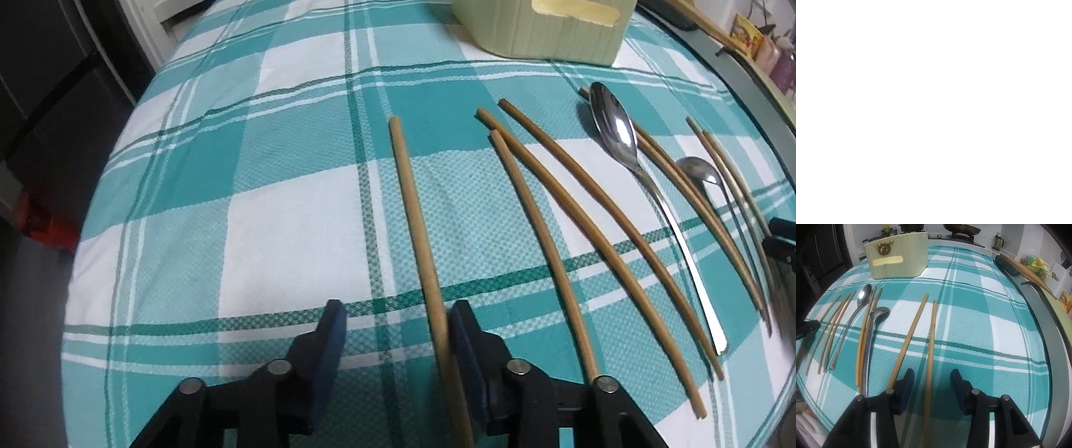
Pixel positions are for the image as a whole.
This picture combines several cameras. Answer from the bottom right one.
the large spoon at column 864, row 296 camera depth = 17.8 centimeters.
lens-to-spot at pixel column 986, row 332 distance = 15.2 centimeters.
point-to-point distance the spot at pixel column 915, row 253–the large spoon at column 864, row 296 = 15.2 centimeters.
